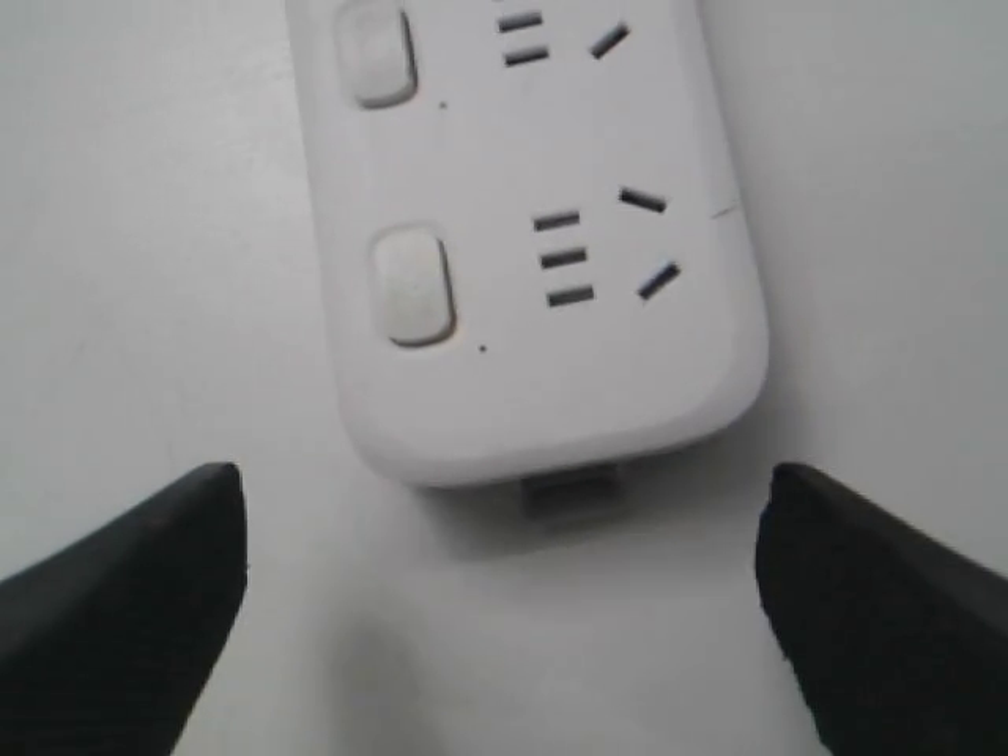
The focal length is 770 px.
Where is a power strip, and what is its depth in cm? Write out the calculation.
Location: (544, 300)
Opposite edges: (320, 249), (737, 196)
Size in pixels = √((737 − 320)² + (249 − 196)²) = 420 px
Actual size ≈ 7.4 cm
Depth = focal length × actual size / size in pixels = 770 × 7.4 / 420 = 13.6 cm
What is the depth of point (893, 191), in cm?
15.8
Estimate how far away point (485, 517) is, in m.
0.153
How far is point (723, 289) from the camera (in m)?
0.130
